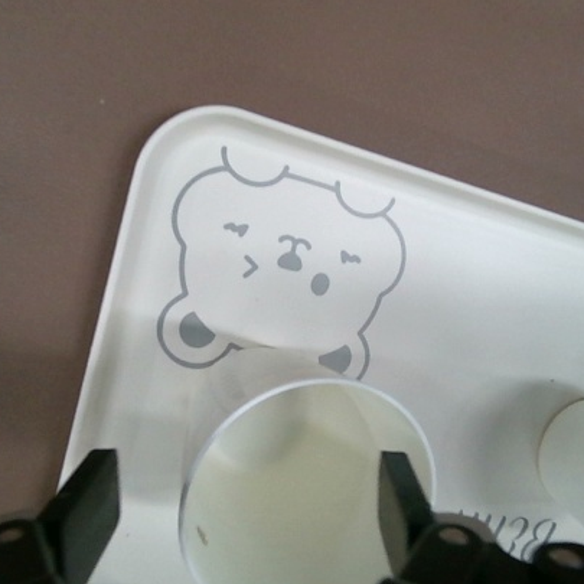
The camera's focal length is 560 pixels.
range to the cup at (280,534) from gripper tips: 3.4cm.
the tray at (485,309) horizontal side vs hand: Right.
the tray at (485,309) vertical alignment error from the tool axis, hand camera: Up: 4.0cm.
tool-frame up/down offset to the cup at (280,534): Down: 2.5cm.
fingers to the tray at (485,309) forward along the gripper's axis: 10.2cm.
